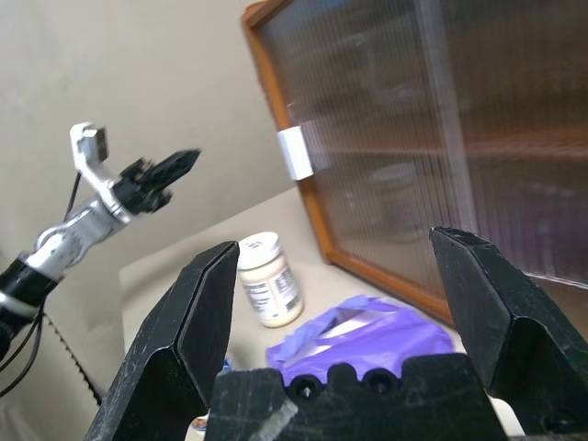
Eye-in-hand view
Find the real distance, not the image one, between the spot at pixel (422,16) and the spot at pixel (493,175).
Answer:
103 mm
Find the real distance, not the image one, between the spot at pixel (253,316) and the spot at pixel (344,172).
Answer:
202 mm
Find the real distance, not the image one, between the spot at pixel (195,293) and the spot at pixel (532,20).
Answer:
193 mm
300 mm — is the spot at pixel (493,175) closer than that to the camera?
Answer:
yep
